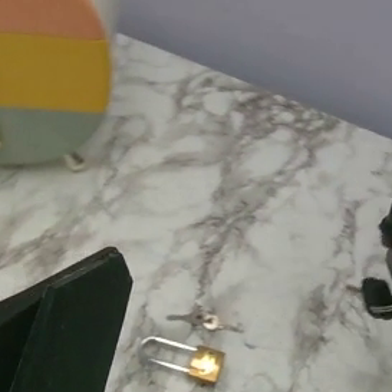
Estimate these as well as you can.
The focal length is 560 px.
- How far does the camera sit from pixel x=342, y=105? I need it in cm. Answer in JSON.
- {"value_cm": 82.8}
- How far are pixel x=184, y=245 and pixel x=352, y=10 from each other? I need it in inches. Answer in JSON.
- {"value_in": 15.7}
